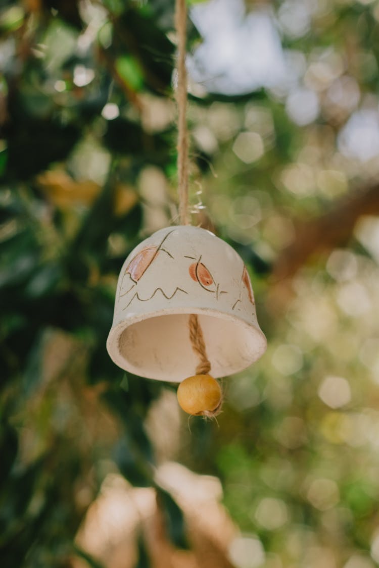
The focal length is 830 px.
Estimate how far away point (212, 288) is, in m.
0.38
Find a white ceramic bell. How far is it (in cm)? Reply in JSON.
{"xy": [179, 295], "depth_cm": 37.0}
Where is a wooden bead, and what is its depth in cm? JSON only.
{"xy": [200, 395], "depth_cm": 37.3}
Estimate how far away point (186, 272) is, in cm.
37.9
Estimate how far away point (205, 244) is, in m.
0.39
